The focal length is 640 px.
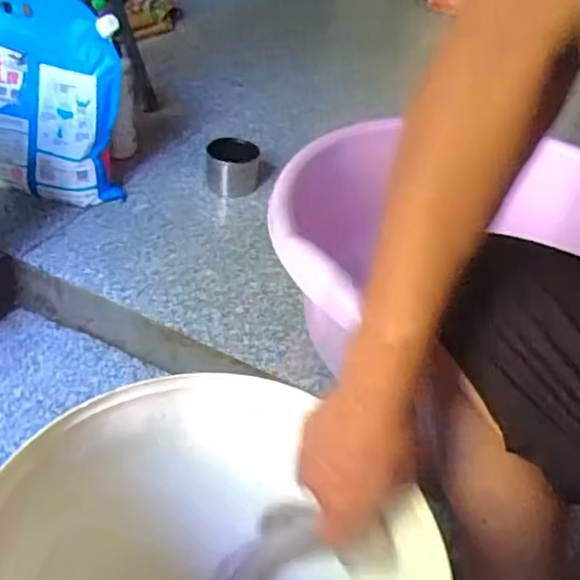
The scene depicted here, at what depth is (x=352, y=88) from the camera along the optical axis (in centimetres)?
156.8

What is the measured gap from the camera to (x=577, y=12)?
0.277 meters

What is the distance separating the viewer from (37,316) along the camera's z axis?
1.001 metres

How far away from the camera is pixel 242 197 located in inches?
45.00

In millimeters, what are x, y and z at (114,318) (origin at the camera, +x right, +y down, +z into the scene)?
(-262, 42, 937)

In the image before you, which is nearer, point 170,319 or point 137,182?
point 170,319

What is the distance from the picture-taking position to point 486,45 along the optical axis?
11.36 inches

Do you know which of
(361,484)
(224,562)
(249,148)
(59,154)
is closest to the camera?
(361,484)

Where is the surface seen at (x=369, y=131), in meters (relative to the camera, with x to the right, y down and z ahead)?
(0.115, -0.231, 0.950)

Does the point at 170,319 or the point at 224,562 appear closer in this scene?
the point at 224,562

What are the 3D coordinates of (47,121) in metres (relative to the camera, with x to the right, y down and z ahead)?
(-0.385, -0.266, 1.007)

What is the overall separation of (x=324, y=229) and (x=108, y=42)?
1.464 ft

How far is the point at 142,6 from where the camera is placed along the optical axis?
1713 mm

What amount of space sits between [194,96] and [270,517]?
1.054m

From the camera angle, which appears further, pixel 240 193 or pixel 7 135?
pixel 240 193

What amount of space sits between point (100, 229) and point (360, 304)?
0.544m

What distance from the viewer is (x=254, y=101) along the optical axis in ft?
4.645

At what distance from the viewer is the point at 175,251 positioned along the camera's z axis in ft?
3.351

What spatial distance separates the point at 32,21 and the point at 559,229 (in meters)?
0.858

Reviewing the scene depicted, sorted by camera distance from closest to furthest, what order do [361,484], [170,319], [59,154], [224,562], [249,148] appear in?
1. [361,484]
2. [224,562]
3. [170,319]
4. [59,154]
5. [249,148]

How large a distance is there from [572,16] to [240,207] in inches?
34.74

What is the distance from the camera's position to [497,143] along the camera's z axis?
1.040 ft

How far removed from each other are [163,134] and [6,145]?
0.410m
